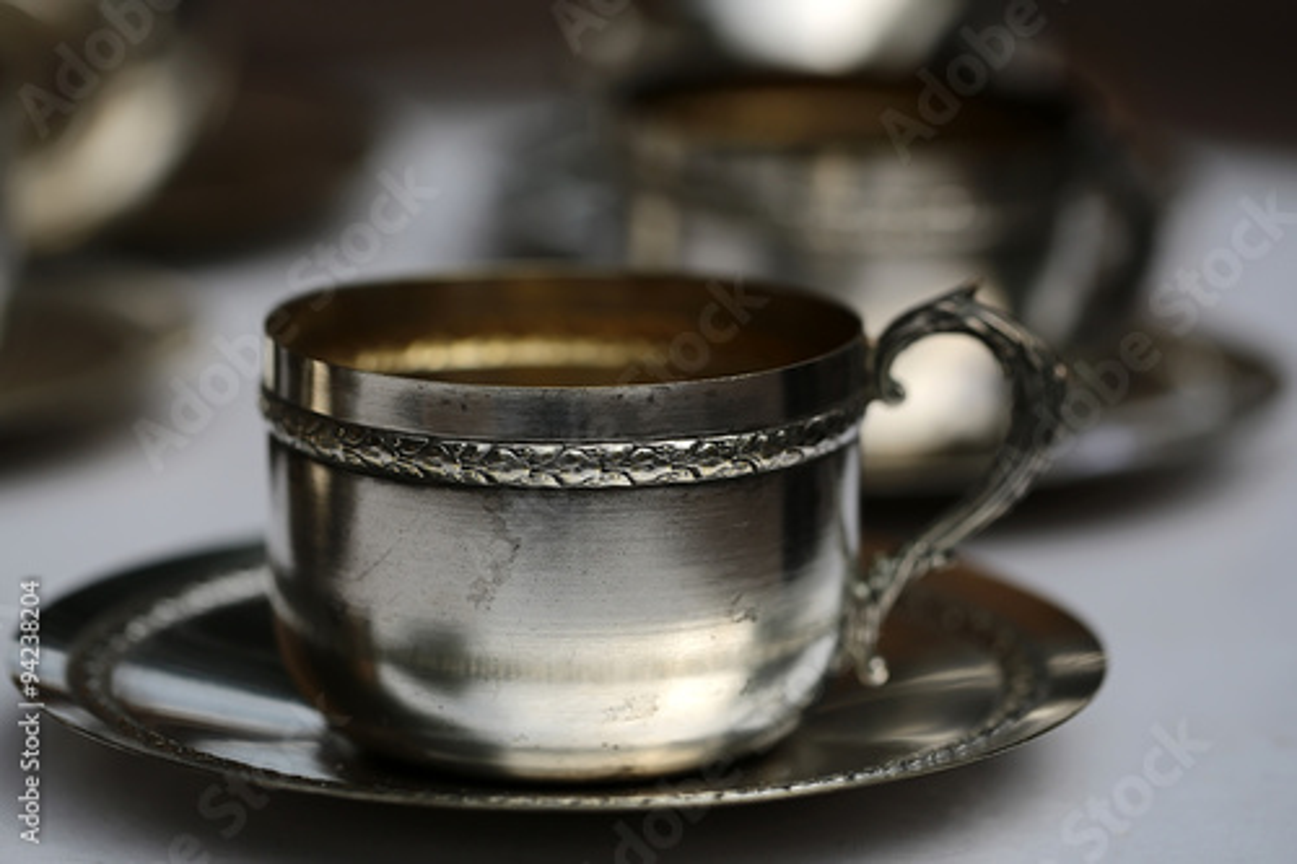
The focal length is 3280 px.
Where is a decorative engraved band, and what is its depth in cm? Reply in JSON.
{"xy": [559, 457], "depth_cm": 41.3}
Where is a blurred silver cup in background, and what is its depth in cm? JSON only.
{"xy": [893, 214], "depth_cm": 57.7}
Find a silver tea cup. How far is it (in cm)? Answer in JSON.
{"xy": [590, 515], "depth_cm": 41.6}
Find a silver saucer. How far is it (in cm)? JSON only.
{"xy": [268, 732], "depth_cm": 44.7}
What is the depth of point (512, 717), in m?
0.420
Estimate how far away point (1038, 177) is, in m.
0.585
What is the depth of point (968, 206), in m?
0.579
